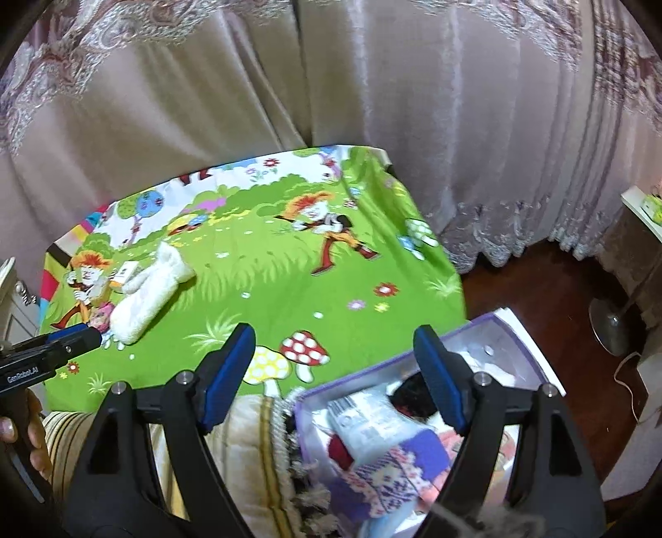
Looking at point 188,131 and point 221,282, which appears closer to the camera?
point 221,282

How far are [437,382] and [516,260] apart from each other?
1491 millimetres

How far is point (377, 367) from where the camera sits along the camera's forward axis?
0.280 m

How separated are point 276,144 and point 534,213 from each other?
1110mm

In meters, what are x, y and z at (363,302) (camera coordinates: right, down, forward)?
(0.041, 0.064, 0.358)

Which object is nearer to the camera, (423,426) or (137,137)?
(423,426)

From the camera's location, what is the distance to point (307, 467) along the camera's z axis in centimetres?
19.1

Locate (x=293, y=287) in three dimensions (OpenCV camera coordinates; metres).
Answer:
(-0.063, 0.045, 0.387)

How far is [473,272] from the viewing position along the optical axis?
3.765 ft

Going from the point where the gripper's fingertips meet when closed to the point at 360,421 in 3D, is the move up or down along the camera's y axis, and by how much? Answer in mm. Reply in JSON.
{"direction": "down", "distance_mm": 152}

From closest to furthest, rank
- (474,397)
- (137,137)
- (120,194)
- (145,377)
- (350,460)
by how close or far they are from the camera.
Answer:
(474,397)
(350,460)
(145,377)
(137,137)
(120,194)

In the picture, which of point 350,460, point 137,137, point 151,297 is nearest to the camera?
point 350,460

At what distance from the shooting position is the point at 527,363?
258mm

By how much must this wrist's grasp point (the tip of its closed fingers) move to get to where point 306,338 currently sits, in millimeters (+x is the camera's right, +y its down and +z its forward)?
(-38, 69, 191)

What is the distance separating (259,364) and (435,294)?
0.264 meters

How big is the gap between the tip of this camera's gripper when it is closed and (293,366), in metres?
0.196

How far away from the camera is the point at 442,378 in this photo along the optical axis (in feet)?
0.265

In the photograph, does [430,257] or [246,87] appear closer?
[430,257]

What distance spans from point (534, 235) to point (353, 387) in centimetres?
141.2

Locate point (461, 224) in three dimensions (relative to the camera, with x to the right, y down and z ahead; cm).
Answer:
(48.6, -12.5, 88.8)

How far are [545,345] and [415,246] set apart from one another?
3.296ft

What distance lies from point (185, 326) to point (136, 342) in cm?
10.2

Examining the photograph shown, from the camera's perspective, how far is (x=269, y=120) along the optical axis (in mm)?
597

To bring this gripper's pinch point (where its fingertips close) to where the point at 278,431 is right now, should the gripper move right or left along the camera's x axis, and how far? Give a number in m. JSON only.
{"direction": "left", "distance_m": 0.058}

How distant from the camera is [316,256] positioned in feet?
1.423

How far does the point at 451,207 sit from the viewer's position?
85.5cm

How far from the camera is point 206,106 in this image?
0.494 metres
